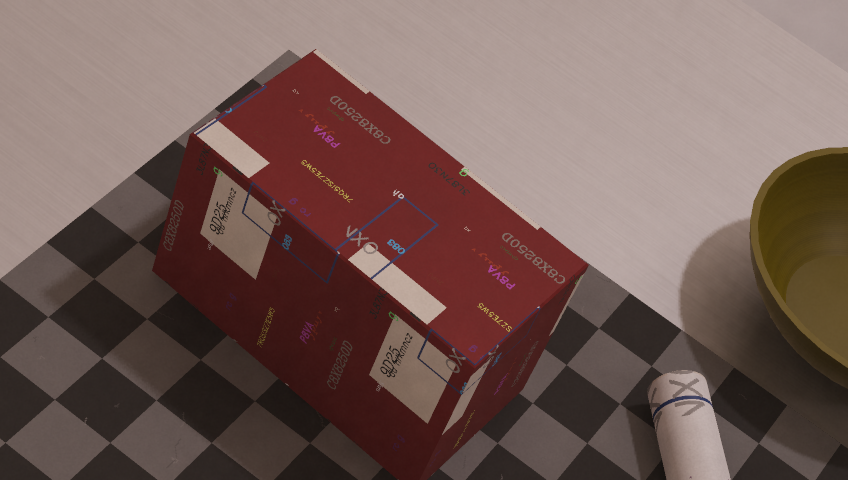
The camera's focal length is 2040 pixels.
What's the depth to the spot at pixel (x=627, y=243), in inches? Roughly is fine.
I'd say 30 in.
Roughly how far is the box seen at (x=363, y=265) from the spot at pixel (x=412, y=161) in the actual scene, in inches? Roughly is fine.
That's roughly 2 in.
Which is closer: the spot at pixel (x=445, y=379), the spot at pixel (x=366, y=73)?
It's the spot at pixel (x=445, y=379).
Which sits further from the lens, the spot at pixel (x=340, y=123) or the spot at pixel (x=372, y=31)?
It's the spot at pixel (x=372, y=31).
